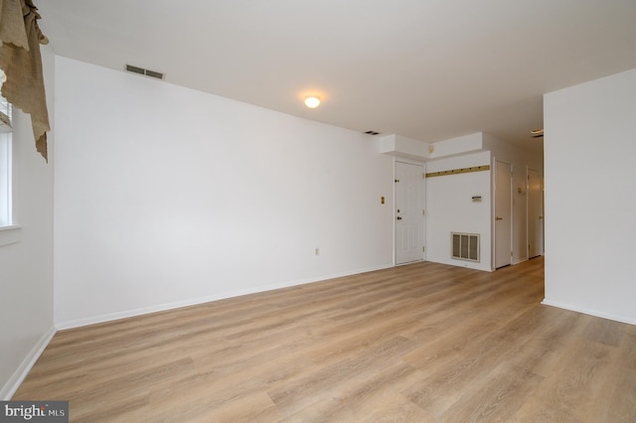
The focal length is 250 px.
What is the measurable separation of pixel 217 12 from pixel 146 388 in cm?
261

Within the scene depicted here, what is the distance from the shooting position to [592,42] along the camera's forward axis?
216 centimetres

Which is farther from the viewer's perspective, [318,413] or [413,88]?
[413,88]

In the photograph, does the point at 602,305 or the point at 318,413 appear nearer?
the point at 318,413

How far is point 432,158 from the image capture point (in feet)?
17.9

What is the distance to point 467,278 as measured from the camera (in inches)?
166

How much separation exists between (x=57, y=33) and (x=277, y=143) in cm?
229

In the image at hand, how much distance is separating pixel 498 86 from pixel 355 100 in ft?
5.38

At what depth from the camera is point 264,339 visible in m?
2.21

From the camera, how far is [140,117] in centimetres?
273

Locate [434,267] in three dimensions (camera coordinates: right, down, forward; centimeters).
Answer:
(232, 112, 506)

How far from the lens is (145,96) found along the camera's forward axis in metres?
2.77

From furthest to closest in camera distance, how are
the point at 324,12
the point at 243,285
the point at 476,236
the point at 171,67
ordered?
the point at 476,236, the point at 243,285, the point at 171,67, the point at 324,12

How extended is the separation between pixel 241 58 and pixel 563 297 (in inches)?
174

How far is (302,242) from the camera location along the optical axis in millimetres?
3977

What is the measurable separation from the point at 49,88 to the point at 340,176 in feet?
11.6

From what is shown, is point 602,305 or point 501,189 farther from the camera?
point 501,189

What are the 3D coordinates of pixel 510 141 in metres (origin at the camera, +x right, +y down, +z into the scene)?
(3.91, -1.42, 5.16)

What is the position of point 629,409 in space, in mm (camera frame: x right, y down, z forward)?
(1756, 1117, 1433)

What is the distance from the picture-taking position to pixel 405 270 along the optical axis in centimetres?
481

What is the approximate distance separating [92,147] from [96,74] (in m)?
0.73

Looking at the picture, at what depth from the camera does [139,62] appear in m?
2.48

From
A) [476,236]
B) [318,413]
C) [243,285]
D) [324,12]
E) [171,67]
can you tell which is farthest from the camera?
[476,236]
